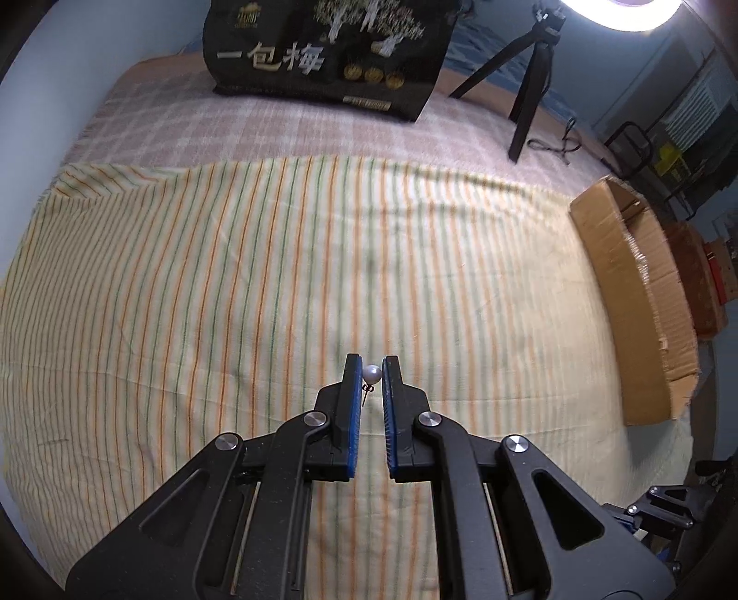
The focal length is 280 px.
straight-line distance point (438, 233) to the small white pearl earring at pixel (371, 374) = 0.126 m
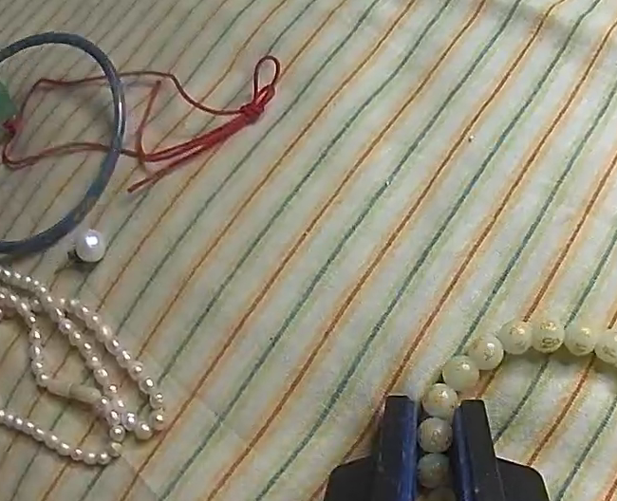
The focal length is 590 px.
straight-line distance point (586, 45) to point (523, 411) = 0.106 m
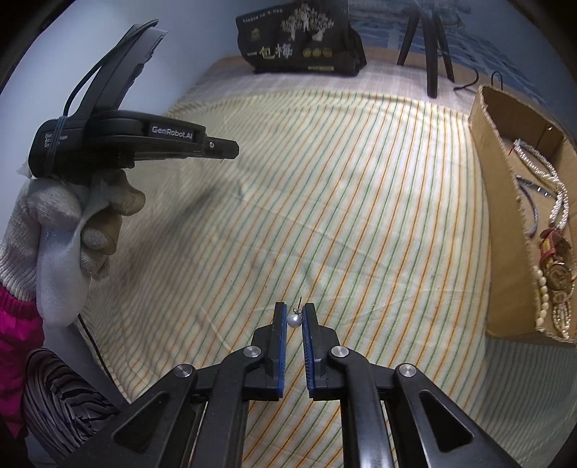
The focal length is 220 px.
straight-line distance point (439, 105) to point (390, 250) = 0.245 m
